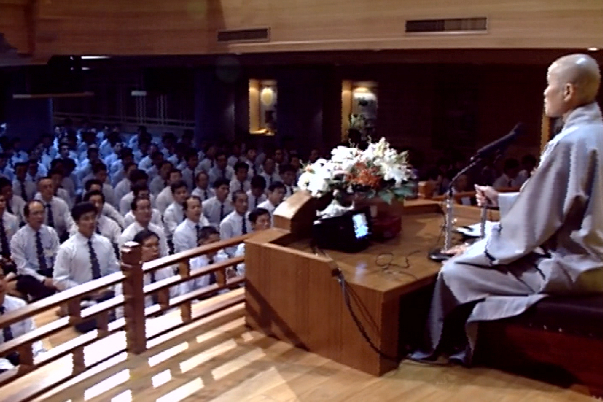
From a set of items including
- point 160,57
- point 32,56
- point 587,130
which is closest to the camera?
point 587,130

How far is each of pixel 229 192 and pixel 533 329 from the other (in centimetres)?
579

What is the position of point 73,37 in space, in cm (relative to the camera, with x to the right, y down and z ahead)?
(-246, -176, 742)

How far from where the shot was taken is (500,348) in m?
3.32

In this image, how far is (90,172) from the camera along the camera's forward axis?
32.2 feet

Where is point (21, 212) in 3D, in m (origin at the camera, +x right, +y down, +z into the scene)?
(-3.06, 0.13, 7.54)

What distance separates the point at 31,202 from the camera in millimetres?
6418

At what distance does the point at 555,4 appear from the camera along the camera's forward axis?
5.00 metres

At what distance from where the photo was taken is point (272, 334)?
12.2 feet

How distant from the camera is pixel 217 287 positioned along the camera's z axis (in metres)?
3.93

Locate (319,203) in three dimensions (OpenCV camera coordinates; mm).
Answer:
(107, 16, 4004)

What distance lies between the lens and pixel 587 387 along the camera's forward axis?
10.2 feet

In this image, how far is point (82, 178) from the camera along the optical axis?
9977mm

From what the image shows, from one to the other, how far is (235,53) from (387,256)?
14.8 ft

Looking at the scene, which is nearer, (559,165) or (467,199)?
(559,165)

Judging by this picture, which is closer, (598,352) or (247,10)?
(598,352)

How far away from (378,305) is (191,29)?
5.37m

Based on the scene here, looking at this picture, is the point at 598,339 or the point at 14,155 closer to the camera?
the point at 598,339

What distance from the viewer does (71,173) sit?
930 cm

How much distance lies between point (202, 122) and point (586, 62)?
10.6 m

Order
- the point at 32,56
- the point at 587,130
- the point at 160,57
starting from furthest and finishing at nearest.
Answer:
1. the point at 160,57
2. the point at 32,56
3. the point at 587,130

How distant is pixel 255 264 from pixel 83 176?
6.90m

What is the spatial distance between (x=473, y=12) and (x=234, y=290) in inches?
114
